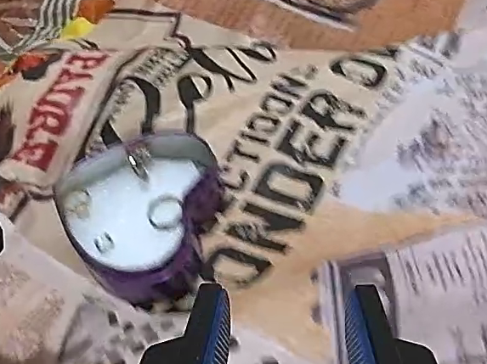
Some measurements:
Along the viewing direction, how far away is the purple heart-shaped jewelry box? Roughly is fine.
0.30 metres.
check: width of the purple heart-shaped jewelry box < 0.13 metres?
Yes.
